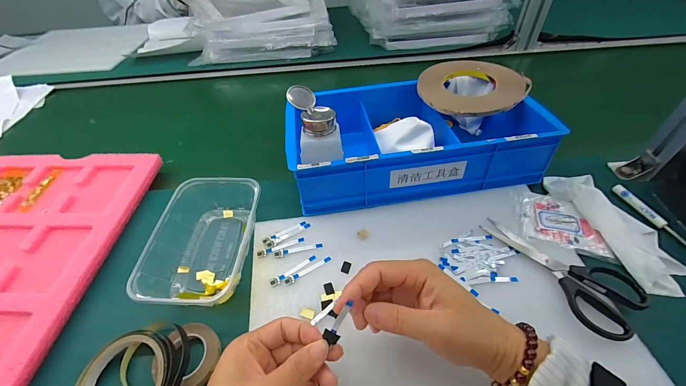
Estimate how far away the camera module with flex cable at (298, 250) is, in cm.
38.0
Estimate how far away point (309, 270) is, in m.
0.361
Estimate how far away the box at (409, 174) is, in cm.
46.1
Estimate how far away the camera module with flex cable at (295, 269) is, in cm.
36.2
